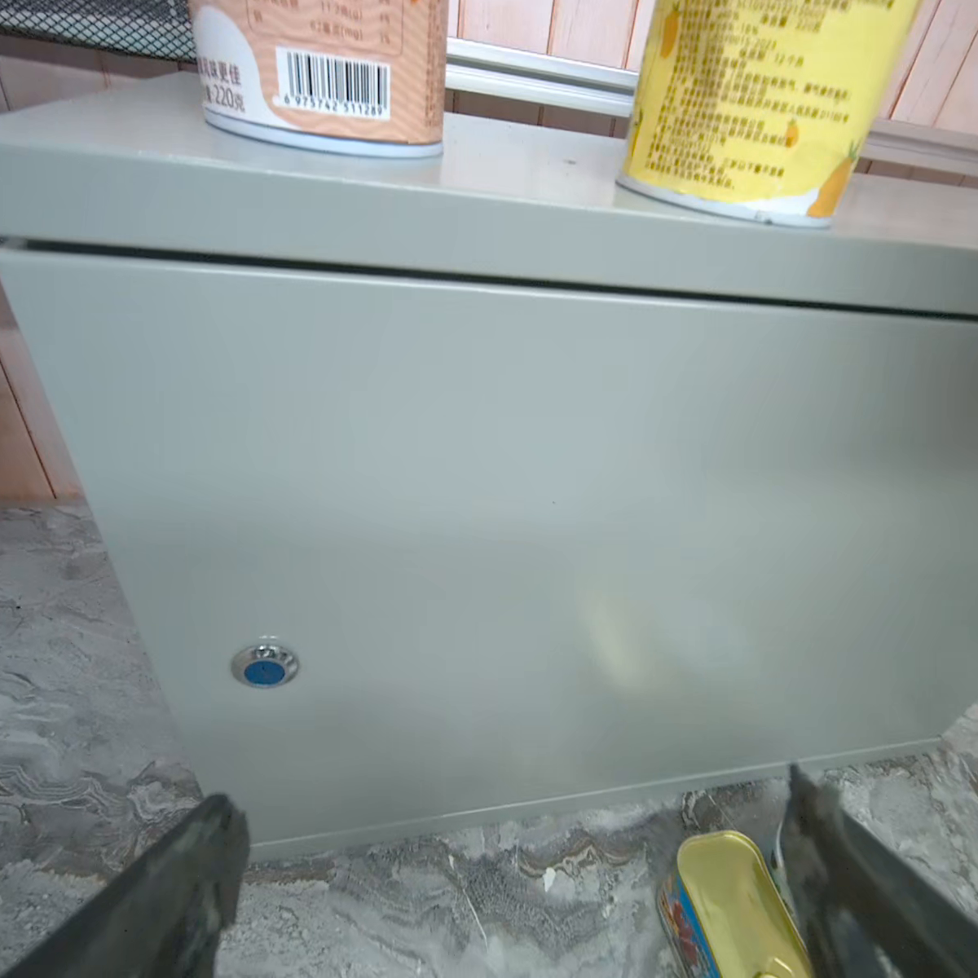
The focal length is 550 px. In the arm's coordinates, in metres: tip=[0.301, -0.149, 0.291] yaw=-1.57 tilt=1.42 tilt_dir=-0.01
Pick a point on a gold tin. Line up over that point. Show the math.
Gold tin: at (729, 905)
Where the gripper would land: below the image
Error right in the image ≈ 0.154 m
Error up in the image ≈ 0.078 m
Image right, in the arm's axes = (cos(yaw), sin(yaw)) = (cos(-1.57), sin(-1.57)) = (0.001, -1.000)
Image up, in the arm's axes = (-sin(yaw), cos(yaw)) = (1.000, 0.001)
Move = error right × image right + error up × image up = 0.154 × (0.001, -1.000) + 0.078 × (1.000, 0.001) = (0.078, -0.154) m
Goal = tip + move = (0.301, -0.149) + (0.078, -0.154) = (0.379, -0.303) m
Distance to move = √(0.078² + (-0.154)²) = 0.173 m
Already lined up (within 0.02 m)? 0.173 ≥ 0.02, so no
